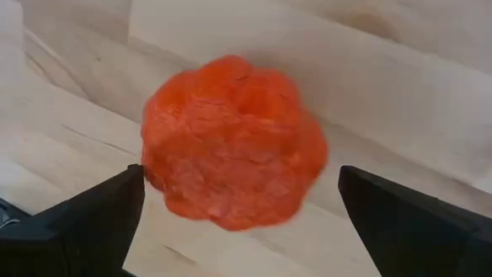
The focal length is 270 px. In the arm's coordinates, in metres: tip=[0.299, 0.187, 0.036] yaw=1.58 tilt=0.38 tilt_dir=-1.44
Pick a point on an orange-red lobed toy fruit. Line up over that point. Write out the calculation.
Orange-red lobed toy fruit: pixel (235, 151)
Where the gripper would land: (245, 176)
Gap right in the picture ≈ -0.003 m
Gap up in the picture ≈ 0.014 m
Picture right, in the arm's axes = (cos(yaw), sin(yaw)) = (cos(1.58), sin(1.58)) = (-0.009, 1.000)
Picture up, in the arm's axes = (-sin(yaw), cos(yaw)) = (-1.000, -0.009)
Move = gap right * picture right + gap up * picture up = -0.003 * (-0.009, 1.000) + 0.014 * (-1.000, -0.009) = (-0.014, -0.003) m
Goal = tip + move = (0.299, 0.187) + (-0.014, -0.003) = (0.285, 0.184) m
Length of the move = sqrt((-0.014)^2 + (-0.003)^2) = 0.014 m
Lined up to begin with (within 0.02 m)? 0.014 < 0.02, so yes
